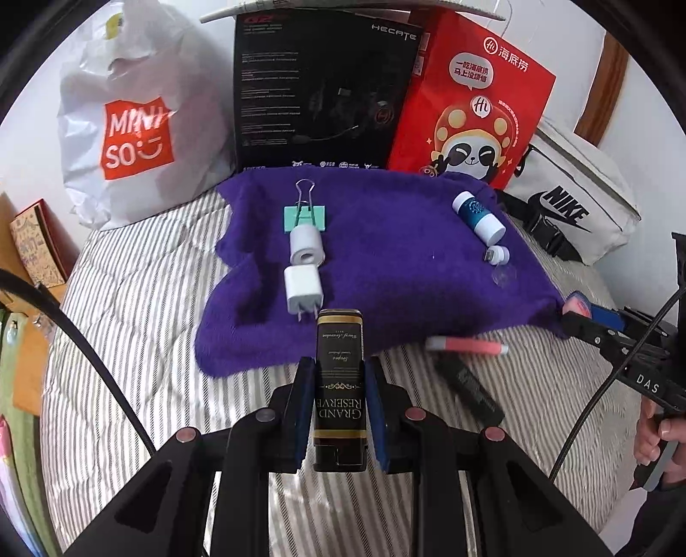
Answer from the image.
Does the white plug measure wider than 6 cm across?
A. No
B. Yes
Answer:
A.
Identify whichever of the green binder clip and the striped bed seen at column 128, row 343 lies farther from the camera.
A. the green binder clip
B. the striped bed
Answer:
A.
Which is nearer to the camera, would you say: the black tin or the pink tube?
A. the pink tube
B. the black tin
Answer:
B.
Okay, the black stick versus the purple towel: which one's closer to the camera?
A. the purple towel
B. the black stick
Answer:
B.
